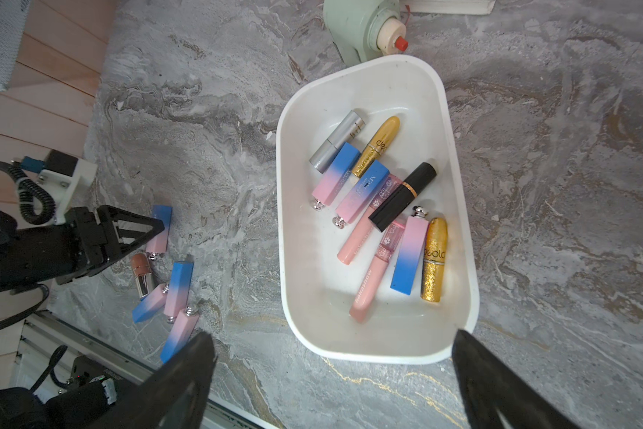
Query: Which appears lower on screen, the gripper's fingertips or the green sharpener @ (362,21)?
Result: In the photo, the gripper's fingertips appear lower than the green sharpener @ (362,21).
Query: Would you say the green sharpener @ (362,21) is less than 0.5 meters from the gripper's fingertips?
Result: Yes.
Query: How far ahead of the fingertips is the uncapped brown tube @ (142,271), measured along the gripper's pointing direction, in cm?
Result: About 23.6 centimeters along the axis.
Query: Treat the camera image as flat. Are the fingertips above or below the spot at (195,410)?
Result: In the camera image, the fingertips are above the spot at (195,410).
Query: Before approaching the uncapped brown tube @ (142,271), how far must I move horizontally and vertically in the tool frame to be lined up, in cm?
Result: The gripper should go 30.3 centimeters left and 17.0 centimeters down.
